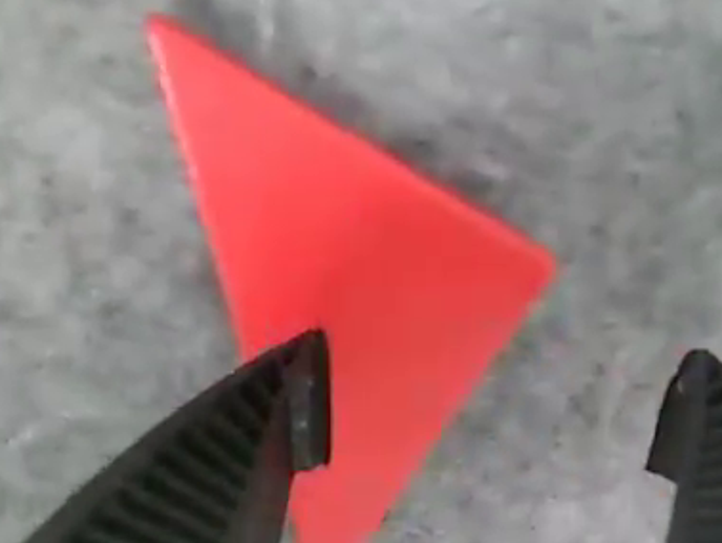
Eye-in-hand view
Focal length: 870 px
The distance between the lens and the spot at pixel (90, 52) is 11.7 cm.
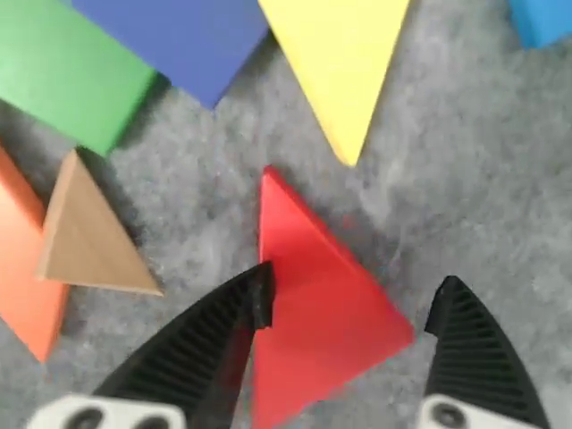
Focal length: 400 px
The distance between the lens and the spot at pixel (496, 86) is 10.2 cm.
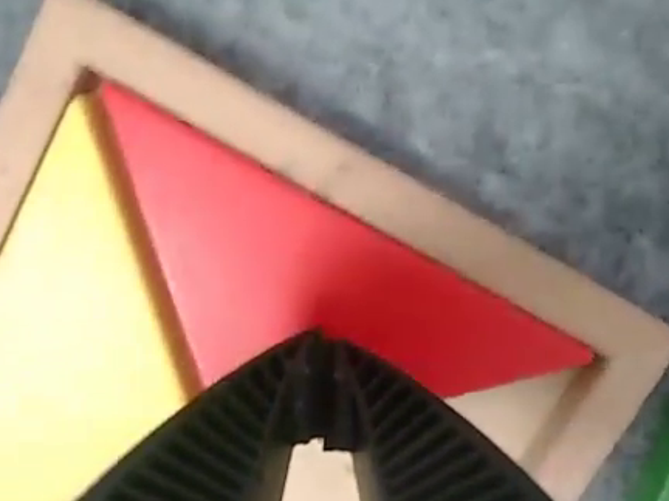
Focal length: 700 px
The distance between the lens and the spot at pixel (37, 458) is 13.2 cm.
